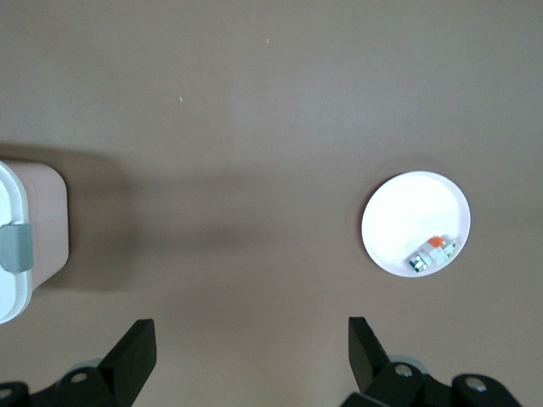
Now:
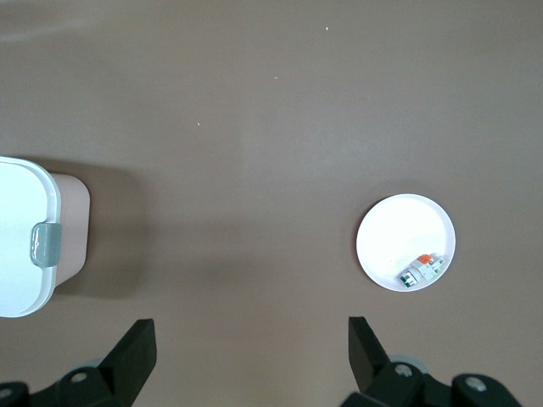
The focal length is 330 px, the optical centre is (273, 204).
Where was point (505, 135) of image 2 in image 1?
[532, 100]
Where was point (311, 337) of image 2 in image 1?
[314, 324]
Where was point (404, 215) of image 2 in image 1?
[414, 195]
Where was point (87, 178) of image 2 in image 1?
[61, 165]
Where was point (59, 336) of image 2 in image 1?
[51, 331]
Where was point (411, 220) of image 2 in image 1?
[422, 199]
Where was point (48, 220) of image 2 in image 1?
[14, 221]
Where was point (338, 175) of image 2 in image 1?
[341, 153]
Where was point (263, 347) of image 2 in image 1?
[264, 335]
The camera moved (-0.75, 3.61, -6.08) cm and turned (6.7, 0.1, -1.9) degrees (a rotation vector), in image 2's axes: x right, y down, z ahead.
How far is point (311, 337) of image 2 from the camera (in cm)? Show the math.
In image 1: (314, 324)
Lens distortion: small
Without the rotation = (314, 324) rotated by (-6.7, -0.1, 1.9) degrees = (311, 371)
Parallax in y = 371 - 337 = 34 px
Pixels from centre = 371 - 204 = 167 px
Depth = (focal length · move down - pixels from centre · move ahead) / parallax = (330 · 3.61 - 167 · (-6.08)) / 34 = (1191.3 - (-1015.36)) / 34 = 2206.66 / 34 = 64.9 cm
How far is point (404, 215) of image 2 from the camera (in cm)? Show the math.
In image 1: (414, 195)
Lens distortion: small
Without the rotation = (414, 195) rotated by (-6.7, -0.1, 1.9) degrees = (414, 238)
Parallax in y = 238 - 215 = 23 px
Pixels from centre = 238 - 204 = 34 px
Depth = (focal length · move down - pixels from centre · move ahead) / parallax = (330 · 3.61 - 34 · (-6.08)) / 23 = (1191.3 - (-206.72)) / 23 = 1398.02 / 23 = 60.8 cm
